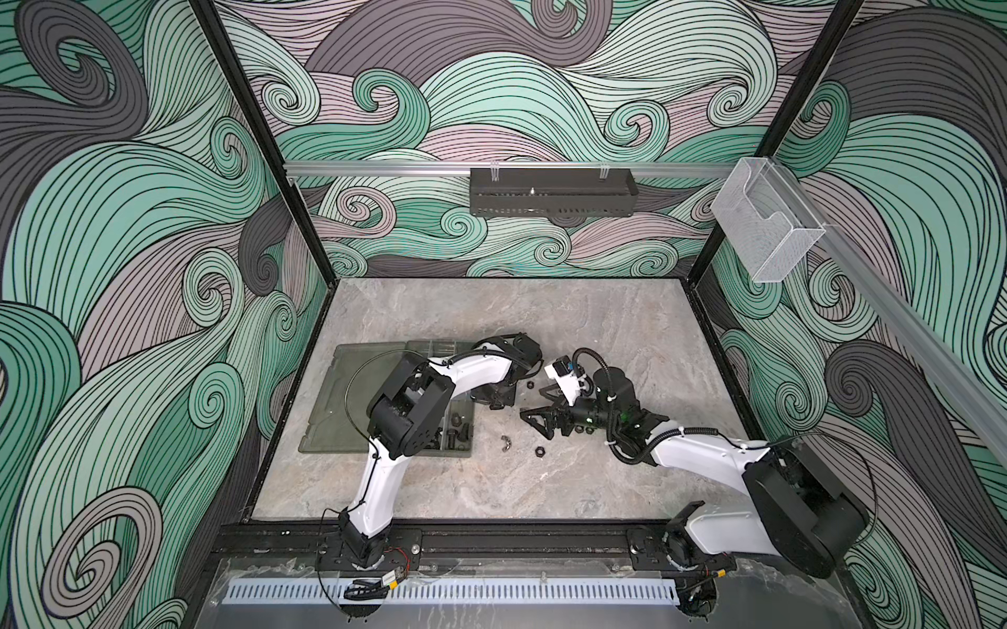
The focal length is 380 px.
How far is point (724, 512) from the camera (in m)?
0.586
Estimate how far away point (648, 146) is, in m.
0.941
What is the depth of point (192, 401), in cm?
71.4
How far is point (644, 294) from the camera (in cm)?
120.0
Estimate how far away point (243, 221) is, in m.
0.852
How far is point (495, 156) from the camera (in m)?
0.966
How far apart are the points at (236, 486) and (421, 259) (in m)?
0.763
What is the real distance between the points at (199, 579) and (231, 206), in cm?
74.2
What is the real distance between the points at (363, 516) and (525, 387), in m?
0.489
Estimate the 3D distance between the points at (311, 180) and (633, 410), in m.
0.960
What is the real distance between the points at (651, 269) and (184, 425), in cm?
127.1
